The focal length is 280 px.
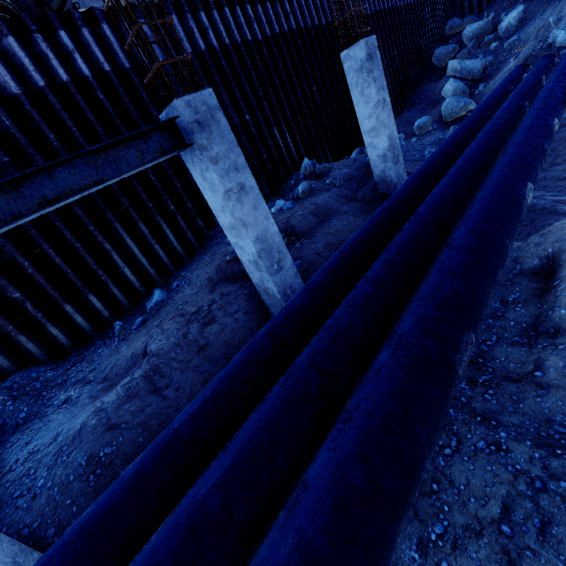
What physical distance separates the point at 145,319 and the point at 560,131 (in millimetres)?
12895

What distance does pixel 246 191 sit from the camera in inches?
173

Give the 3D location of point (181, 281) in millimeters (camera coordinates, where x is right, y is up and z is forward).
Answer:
(-2681, 35, 7492)

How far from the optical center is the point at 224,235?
27.7 ft

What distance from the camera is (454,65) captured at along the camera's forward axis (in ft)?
51.6

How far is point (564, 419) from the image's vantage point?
3137mm

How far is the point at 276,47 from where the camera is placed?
10297 millimetres

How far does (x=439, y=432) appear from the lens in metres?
2.12

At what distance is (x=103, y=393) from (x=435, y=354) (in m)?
5.75

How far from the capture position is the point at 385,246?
4.73 meters

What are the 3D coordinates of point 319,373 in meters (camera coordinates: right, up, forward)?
(0.35, -0.86, 2.69)

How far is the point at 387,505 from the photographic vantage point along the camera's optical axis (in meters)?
1.74

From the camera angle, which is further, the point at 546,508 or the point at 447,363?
the point at 546,508

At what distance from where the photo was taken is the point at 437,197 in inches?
184

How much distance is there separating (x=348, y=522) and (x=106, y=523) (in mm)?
2024

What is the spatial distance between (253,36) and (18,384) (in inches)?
471

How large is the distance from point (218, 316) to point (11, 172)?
5.16 meters

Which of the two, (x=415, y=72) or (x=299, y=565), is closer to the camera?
(x=299, y=565)

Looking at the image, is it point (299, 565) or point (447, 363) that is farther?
point (447, 363)

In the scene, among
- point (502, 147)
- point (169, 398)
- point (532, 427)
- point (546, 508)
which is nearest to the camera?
point (546, 508)

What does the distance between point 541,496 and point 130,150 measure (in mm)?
5744

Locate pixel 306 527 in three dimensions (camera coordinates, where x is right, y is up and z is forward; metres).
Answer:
(0.14, -1.45, 1.68)

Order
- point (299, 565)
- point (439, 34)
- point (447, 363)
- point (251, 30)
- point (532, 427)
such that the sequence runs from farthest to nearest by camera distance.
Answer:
point (439, 34)
point (251, 30)
point (532, 427)
point (447, 363)
point (299, 565)
